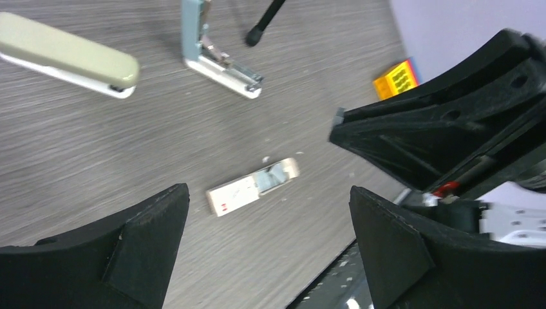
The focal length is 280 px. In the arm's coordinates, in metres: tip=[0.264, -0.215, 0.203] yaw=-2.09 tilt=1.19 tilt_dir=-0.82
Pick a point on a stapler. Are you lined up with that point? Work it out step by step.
Stapler: pixel (40, 48)
Going straight down, the gripper lands at: (165, 203)
Gap right in the image ≈ -0.118 m
Gap up in the image ≈ 0.114 m
Image right, in the arm's axes = (cos(yaw), sin(yaw)) = (cos(-2.09), sin(-2.09)) = (-0.496, -0.868)
Image up, in the arm's axes = (-sin(yaw), cos(yaw)) = (0.868, -0.496)
Move = gap right · image right + gap up · image up = -0.118 · (-0.496, -0.868) + 0.114 · (0.868, -0.496) = (0.157, 0.046) m
Target = tip + move = (0.264, -0.215) + (0.157, 0.046) = (0.421, -0.169) m
Distance to move = √(0.157² + 0.046²) = 0.164 m
Lined up (within 0.02 m)? 0.164 ≥ 0.02, so no
